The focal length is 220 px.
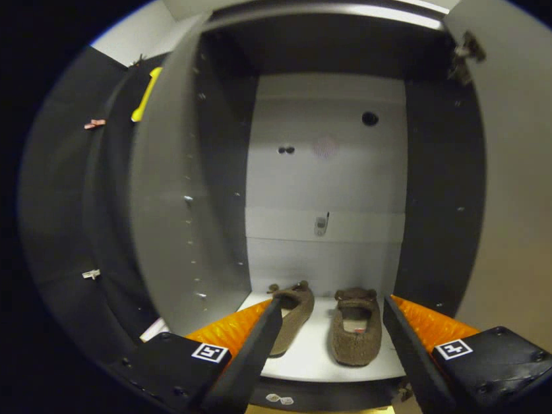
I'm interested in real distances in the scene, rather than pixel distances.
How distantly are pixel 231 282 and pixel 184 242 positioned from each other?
0.175m

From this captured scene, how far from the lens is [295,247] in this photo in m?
0.450

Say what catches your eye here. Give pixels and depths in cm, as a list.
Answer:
- white bottom shelf (316, 360): 24.2 cm
- shoe cabinet (328, 181): 41.8 cm

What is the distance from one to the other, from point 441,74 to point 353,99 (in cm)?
21.8

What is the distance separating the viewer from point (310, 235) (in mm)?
438

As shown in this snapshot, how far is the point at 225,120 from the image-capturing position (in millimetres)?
342

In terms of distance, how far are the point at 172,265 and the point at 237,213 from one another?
0.680ft

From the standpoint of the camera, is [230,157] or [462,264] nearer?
[462,264]

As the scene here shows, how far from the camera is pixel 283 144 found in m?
0.436

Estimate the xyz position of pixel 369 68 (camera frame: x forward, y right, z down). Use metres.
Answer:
(0.347, 0.176, -0.351)

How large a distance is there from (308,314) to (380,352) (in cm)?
14.9

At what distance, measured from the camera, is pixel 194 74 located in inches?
8.95

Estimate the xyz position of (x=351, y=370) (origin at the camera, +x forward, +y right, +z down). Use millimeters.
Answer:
(206, 84, 268)

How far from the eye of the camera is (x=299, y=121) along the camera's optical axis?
424 mm

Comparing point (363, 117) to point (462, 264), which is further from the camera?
point (363, 117)

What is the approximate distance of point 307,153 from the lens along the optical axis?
1.394 ft

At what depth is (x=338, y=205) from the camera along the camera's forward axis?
0.418m

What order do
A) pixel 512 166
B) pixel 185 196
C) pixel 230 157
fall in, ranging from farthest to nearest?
pixel 230 157
pixel 185 196
pixel 512 166
